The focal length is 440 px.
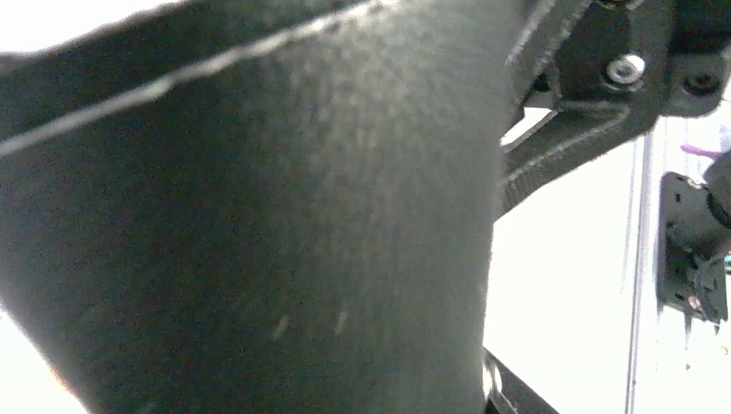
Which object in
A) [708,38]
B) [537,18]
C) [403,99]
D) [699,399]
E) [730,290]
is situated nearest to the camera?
[403,99]

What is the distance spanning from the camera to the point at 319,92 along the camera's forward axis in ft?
0.15

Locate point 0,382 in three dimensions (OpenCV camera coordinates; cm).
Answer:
(-30.1, 14.5, 35.6)

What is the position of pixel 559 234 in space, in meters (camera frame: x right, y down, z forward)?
(0.226, 0.032, 0.511)

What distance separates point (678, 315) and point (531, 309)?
0.17 metres

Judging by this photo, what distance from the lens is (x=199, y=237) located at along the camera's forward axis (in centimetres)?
4.6

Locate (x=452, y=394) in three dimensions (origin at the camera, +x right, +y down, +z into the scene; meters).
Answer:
(0.014, 0.031, 0.072)

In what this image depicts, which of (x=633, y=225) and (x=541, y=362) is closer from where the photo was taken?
(x=541, y=362)

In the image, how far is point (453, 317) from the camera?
0.222ft

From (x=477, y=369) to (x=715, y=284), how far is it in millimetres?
552

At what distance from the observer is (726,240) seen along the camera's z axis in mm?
469

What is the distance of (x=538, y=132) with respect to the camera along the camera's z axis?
4.19 inches

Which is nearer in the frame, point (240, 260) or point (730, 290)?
point (240, 260)

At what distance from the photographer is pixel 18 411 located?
0.35 metres

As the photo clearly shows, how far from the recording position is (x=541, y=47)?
0.265 ft

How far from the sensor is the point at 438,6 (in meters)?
0.05

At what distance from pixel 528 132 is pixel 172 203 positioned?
0.09m

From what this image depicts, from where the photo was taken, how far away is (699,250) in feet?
1.62

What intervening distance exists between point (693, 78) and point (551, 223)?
0.44 meters

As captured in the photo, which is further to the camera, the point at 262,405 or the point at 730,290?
the point at 730,290

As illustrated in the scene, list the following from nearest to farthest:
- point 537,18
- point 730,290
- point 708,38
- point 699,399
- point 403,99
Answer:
point 403,99 → point 537,18 → point 708,38 → point 699,399 → point 730,290

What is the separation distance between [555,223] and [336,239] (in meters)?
0.52
